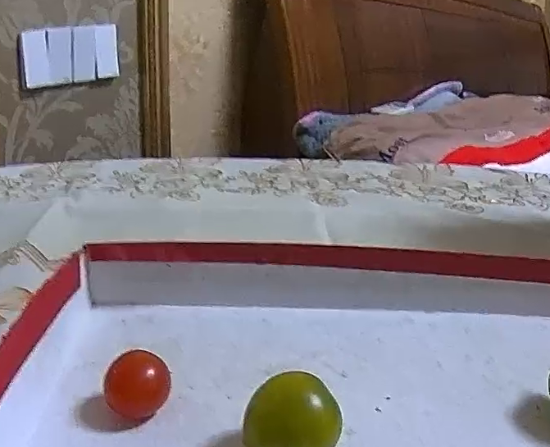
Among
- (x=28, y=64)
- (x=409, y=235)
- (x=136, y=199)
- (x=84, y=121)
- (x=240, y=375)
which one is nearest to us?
(x=240, y=375)

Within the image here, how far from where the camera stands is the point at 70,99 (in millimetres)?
935

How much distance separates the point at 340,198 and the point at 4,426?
36.0cm

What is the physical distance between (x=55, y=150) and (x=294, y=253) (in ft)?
2.393

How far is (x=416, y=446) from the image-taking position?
22.0cm

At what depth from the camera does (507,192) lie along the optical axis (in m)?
0.575

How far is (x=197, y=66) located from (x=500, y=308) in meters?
0.954

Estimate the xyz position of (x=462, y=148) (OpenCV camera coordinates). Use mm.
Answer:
(349, -149, 1114)

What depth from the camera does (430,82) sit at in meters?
1.625

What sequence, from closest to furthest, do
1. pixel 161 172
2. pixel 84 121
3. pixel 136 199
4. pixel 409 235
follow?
pixel 409 235 → pixel 136 199 → pixel 161 172 → pixel 84 121

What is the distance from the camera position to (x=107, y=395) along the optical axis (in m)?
0.223

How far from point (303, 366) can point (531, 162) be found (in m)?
1.154

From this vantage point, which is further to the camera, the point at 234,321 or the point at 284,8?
the point at 284,8

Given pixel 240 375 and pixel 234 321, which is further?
pixel 234 321

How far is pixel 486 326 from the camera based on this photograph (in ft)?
1.013

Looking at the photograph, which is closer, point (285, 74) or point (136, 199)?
point (136, 199)

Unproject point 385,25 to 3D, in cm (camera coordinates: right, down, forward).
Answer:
(27.3, -49.8, 146.2)

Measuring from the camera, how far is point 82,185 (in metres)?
0.529

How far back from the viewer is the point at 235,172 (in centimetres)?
57.8

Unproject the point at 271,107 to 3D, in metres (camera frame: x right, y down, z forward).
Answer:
(-0.005, -0.237, 1.232)

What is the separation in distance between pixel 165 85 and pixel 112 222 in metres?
0.678

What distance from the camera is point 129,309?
309mm

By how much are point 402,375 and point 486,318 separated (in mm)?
78
